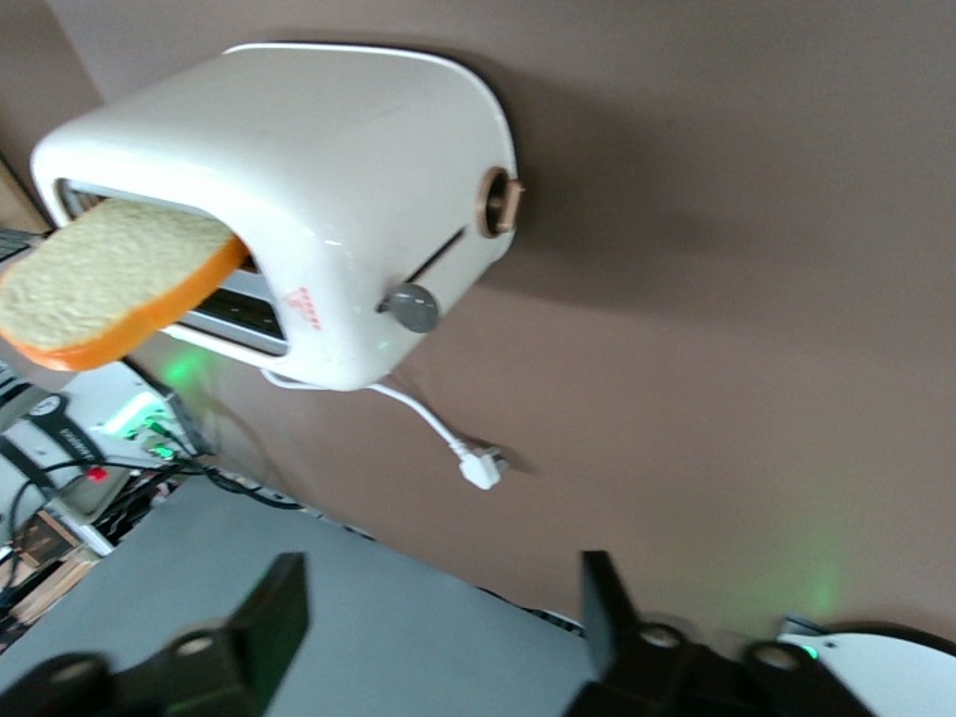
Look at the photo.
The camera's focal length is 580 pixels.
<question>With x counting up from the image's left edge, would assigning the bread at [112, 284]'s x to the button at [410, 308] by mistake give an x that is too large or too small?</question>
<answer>too small</answer>
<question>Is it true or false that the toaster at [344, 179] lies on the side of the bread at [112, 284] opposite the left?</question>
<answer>true</answer>
